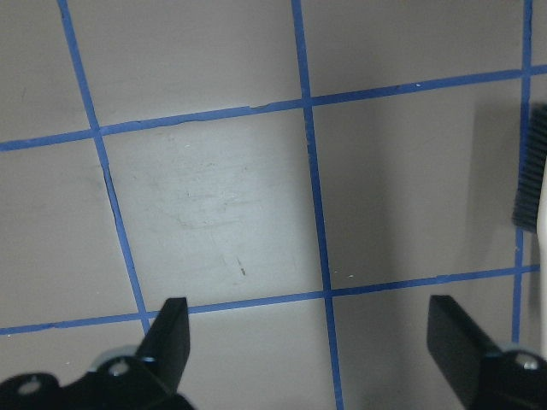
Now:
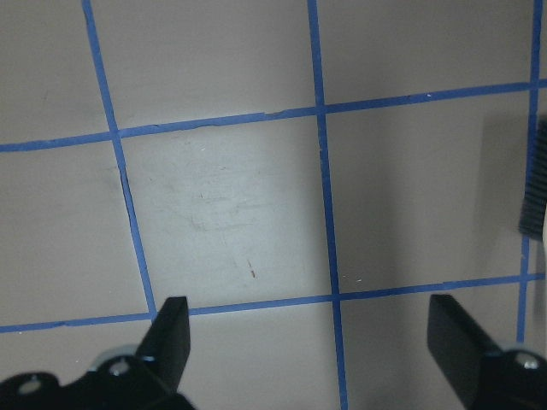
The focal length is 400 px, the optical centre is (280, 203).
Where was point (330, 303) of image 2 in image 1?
[322, 300]
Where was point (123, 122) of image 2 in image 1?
[104, 119]
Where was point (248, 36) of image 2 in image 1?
[230, 27]
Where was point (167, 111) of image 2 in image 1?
[150, 107]
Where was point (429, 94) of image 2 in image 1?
[418, 84]
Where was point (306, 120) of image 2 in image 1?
[292, 113]
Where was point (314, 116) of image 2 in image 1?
[301, 109]
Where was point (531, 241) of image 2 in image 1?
[525, 233]
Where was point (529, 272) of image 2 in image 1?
[524, 264]
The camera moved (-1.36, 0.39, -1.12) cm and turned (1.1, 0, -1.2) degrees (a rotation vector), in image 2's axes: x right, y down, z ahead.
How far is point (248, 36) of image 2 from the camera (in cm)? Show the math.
In image 1: (230, 27)
Lens distortion: small
Without the rotation = (230, 27) rotated by (-1.1, 0, 1.2) degrees = (234, 35)
Parallax in x = 234 - 248 = -14 px
Pixels from centre = 234 - 280 = -46 px
Depth = (focal length * move right - pixels from centre * move ahead) / parallax = (400 * (-1.36) - (-46) * (-1.12)) / (-14) = (-544 - 51.52) / (-14) = -595.52 / (-14) = 42.5 cm
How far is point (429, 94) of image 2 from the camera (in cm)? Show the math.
In image 1: (418, 84)
Lens distortion: small
Without the rotation = (418, 84) rotated by (-1.1, 0, 1.2) degrees = (420, 95)
Parallax in x = 420 - 429 = -9 px, too small to triangulate
Depth: about 44.9 cm
